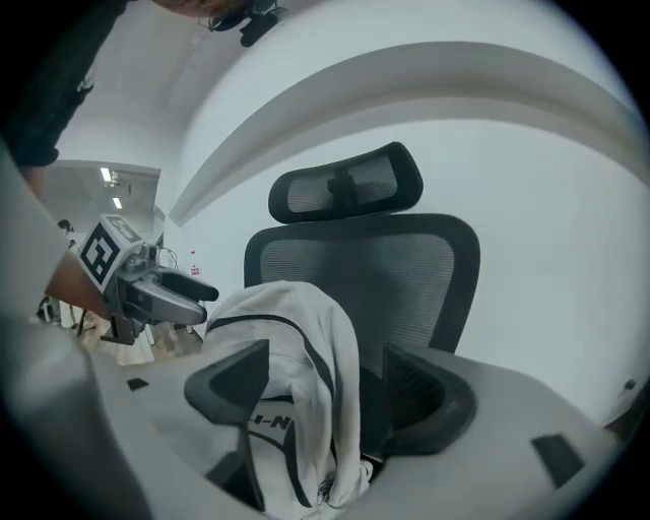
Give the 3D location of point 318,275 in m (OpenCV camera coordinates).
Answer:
(-0.017, 0.034, 0.341)

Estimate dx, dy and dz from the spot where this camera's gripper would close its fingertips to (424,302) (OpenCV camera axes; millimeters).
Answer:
(177, 19, 127)

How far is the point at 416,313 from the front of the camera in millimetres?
238

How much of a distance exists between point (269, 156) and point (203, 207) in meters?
0.728

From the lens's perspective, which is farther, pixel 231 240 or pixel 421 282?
pixel 231 240

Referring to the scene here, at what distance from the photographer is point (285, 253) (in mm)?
385

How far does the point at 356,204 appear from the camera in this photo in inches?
12.31

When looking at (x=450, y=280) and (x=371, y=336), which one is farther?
(x=371, y=336)

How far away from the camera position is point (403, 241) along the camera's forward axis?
258 mm

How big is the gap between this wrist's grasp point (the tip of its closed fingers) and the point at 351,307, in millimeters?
205

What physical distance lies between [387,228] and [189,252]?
147.5cm

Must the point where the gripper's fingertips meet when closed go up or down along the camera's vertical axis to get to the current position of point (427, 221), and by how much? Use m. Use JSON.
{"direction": "up", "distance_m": 0.121}

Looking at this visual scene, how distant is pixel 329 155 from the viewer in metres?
0.433

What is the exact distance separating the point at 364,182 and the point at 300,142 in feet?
1.242

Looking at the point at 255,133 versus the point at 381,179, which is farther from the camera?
the point at 255,133

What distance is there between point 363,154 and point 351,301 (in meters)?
0.339

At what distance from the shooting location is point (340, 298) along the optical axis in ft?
1.021

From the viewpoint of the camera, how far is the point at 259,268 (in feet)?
1.361

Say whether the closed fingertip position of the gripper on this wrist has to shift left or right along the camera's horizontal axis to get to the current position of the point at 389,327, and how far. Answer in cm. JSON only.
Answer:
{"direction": "right", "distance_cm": 12.5}

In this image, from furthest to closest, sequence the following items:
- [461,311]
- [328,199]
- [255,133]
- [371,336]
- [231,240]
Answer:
[231,240]
[255,133]
[328,199]
[371,336]
[461,311]

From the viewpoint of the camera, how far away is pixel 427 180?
0.301 metres

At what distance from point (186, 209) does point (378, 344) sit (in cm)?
179.3

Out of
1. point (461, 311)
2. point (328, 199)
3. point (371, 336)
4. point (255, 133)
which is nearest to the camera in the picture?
point (461, 311)

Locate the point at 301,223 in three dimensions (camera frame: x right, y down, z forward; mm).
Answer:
(-61, -91, 370)

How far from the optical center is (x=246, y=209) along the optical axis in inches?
24.66

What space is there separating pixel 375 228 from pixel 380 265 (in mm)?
74

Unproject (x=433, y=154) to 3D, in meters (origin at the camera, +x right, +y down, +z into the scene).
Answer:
(0.265, -0.262, 0.288)
